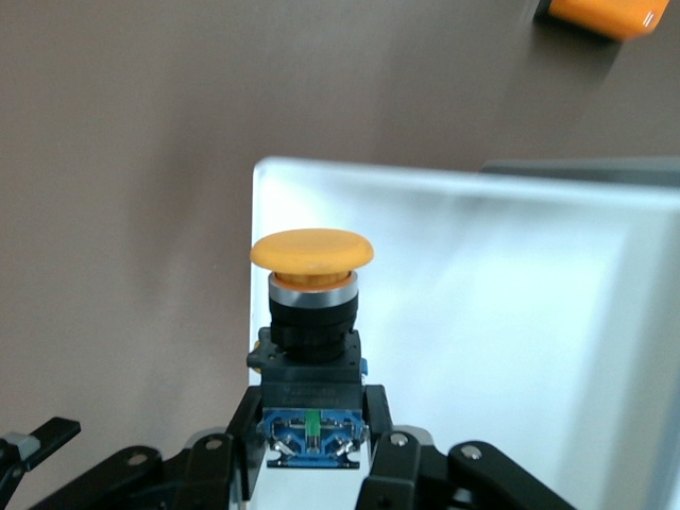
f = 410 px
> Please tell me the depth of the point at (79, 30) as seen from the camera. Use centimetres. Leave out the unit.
38.7
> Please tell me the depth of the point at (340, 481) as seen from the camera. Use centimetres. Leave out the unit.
18.9
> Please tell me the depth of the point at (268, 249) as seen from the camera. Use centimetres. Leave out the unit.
13.7
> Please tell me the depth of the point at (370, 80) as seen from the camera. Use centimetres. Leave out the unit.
40.0
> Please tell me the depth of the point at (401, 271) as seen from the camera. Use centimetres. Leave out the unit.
25.9
